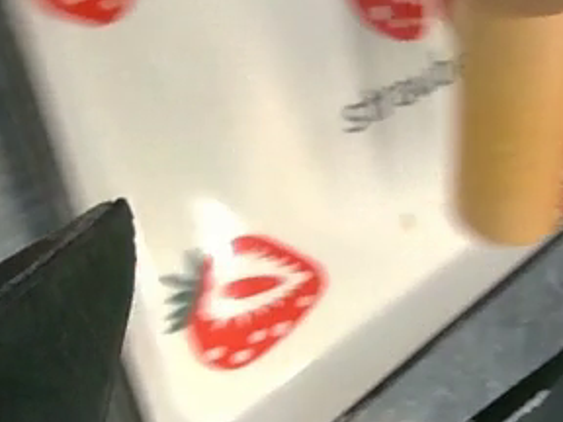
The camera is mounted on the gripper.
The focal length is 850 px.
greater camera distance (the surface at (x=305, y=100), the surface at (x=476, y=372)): the surface at (x=476, y=372)
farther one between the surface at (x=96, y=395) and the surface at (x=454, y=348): the surface at (x=454, y=348)
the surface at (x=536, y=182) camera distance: 26.2 centimetres
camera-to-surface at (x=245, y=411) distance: 31.3 centimetres
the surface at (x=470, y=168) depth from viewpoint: 26.8 centimetres
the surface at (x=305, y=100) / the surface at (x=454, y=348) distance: 15.4 centimetres
